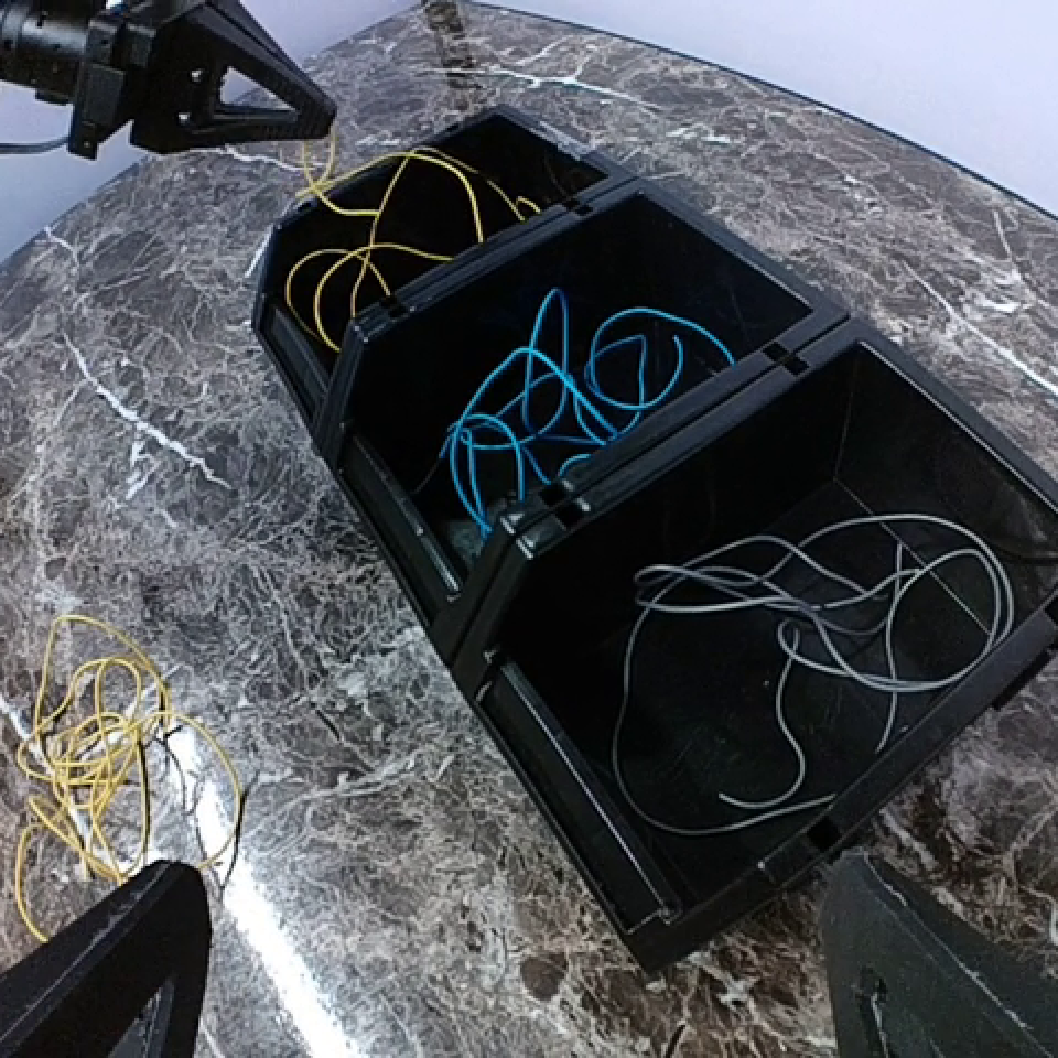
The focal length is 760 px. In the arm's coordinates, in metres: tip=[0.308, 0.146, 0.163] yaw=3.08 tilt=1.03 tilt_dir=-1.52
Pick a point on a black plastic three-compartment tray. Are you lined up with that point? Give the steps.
Black plastic three-compartment tray: at (825, 428)
Spot straight below the gripper: (610, 943)
Error right in the picture ~ 0.093 m
Error up in the picture ~ 0.161 m
Picture right, in the arm's axes = (cos(yaw), sin(yaw)) = (cos(3.08), sin(3.08)) = (-0.998, 0.062)
Picture up, in the arm's axes = (-sin(yaw), cos(yaw)) = (-0.062, -0.998)
Move = error right * picture right + error up * picture up = 0.093 * (-0.998, 0.062) + 0.161 * (-0.062, -0.998) = (-0.103, -0.155) m
Target = tip + move = (0.308, 0.146) + (-0.103, -0.155) = (0.205, -0.009) m
Length of the move = sqrt((-0.103)**2 + (-0.155)**2) = 0.186 m
Lined up (within 0.02 m)? 0.186 >= 0.02, so no
